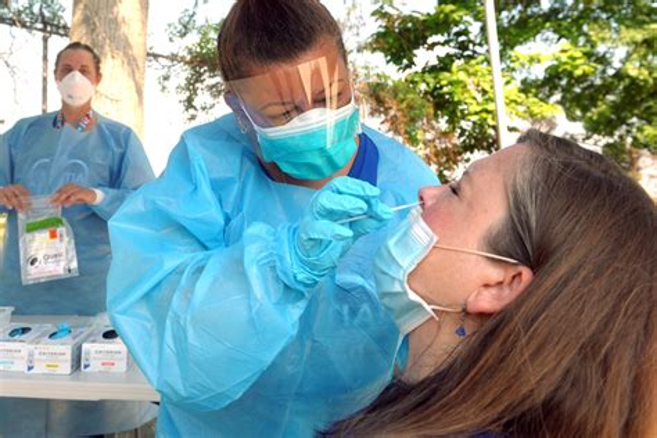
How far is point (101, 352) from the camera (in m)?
1.877
